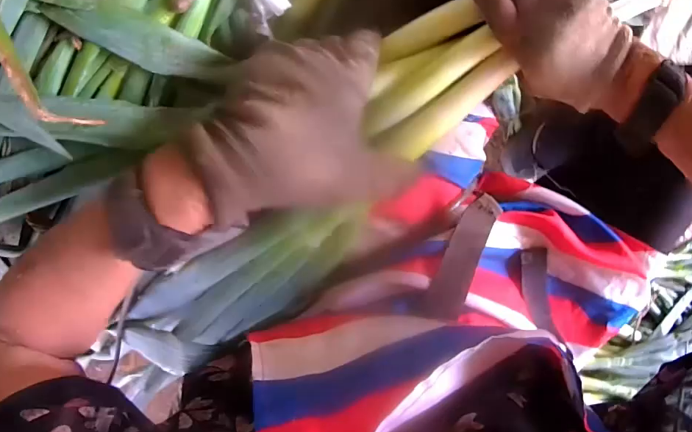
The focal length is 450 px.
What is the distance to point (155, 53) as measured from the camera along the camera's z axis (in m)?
0.260

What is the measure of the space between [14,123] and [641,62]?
16.59 inches

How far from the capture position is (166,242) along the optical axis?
0.745 ft

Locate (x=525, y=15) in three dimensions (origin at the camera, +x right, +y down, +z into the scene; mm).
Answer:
(118, -129, 258)

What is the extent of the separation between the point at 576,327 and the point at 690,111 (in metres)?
0.220

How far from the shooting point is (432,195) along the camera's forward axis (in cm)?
34.9

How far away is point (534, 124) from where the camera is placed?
2.484 feet

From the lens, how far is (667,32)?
2.331 feet

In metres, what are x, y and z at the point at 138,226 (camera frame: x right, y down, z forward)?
(-0.102, 0.009, 0.207)

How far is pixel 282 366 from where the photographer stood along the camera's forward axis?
232 mm

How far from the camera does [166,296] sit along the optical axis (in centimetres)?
33.1

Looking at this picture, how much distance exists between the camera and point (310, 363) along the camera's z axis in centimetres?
23.7

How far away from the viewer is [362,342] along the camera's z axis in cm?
26.0

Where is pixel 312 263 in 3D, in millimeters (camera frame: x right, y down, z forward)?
(-24, 34, 317)

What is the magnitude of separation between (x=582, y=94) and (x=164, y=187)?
0.902 ft
